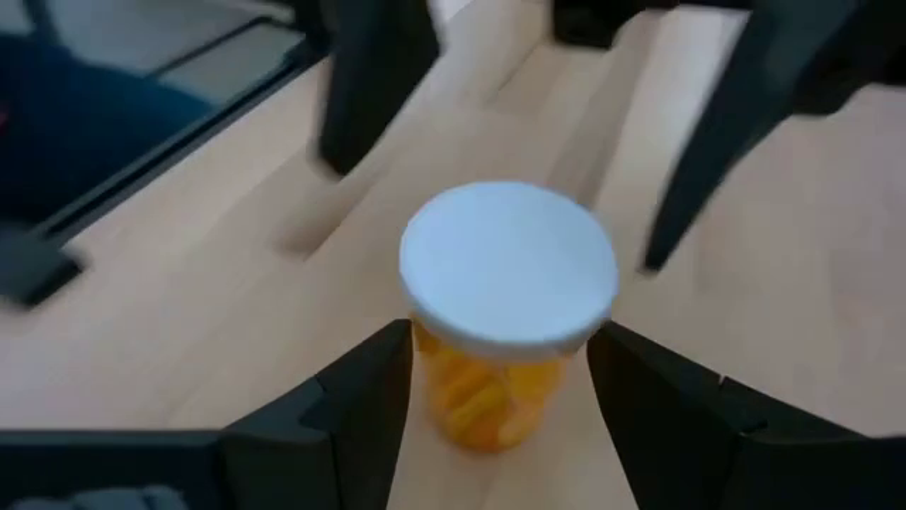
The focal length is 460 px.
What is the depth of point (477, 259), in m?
0.095
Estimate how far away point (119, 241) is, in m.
0.177
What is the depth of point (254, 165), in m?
0.209
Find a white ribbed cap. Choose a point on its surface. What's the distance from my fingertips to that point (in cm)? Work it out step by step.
Where the fingertips would meet: at (499, 337), depth ≈ 10.9 cm
White ribbed cap: at (507, 261), depth ≈ 9.5 cm
Ahead = object depth − fingertip depth = 9.5 − 10.9 = -1.4 cm
Right of the fingertips ≈ 0.0 cm
Down from the fingertips ≈ -1.8 cm
Straight-line distance = √(ahead² + right² + down²) = √((-1.4)² + 0.0² + (-1.8)²) = 2.3 cm
